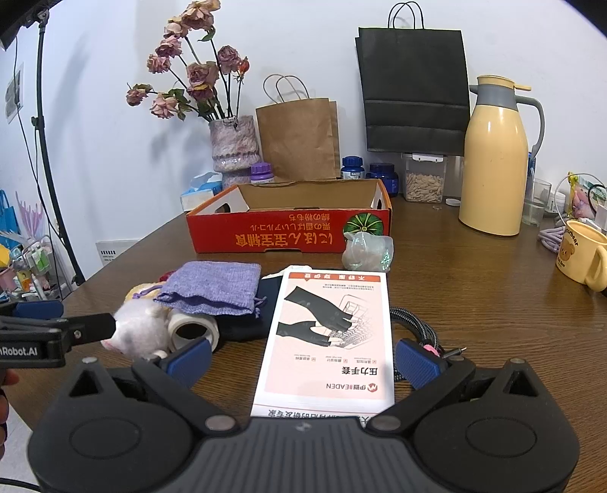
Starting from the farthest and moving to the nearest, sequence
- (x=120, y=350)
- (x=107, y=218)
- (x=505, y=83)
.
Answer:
(x=107, y=218), (x=505, y=83), (x=120, y=350)

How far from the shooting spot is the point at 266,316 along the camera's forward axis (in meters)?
0.26

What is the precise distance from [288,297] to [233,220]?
0.740 ft

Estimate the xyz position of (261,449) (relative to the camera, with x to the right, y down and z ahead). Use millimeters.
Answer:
(-8, 34, 47)

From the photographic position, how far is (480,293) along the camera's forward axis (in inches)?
11.91

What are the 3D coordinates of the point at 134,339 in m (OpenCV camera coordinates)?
(-0.134, 0.052, 0.190)

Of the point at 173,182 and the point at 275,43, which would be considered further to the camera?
the point at 173,182

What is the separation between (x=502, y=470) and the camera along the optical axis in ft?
0.11

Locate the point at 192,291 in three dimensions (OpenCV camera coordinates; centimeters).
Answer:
(-9.5, 1.4, 22.5)

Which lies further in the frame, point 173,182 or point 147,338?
point 173,182

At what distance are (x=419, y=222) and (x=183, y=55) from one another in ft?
2.81

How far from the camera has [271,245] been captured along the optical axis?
43.2 cm

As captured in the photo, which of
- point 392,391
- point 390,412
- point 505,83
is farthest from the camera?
point 505,83

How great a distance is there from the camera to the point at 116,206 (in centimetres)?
98.3

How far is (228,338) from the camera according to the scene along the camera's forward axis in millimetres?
262

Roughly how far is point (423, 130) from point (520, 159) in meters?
0.24

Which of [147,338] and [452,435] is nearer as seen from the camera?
[452,435]

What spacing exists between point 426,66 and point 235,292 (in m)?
0.63

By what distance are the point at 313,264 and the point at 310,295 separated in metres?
0.16

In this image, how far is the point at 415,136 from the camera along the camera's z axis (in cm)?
55.1

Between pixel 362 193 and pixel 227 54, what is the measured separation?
45.0 centimetres

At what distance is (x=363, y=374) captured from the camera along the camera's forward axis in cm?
18.2

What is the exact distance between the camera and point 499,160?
15.05 inches
